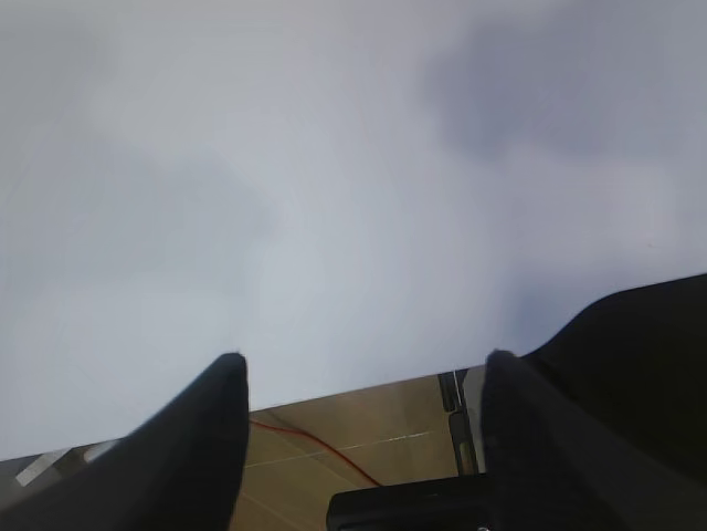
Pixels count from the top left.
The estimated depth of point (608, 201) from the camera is 28.1 centimeters.
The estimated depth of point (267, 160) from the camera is 29.6 centimeters.
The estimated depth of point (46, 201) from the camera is 31.0 centimeters.
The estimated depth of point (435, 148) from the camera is 28.6 centimeters.
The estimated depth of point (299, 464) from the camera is 122.2 centimeters.
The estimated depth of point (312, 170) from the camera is 29.4 centimeters.
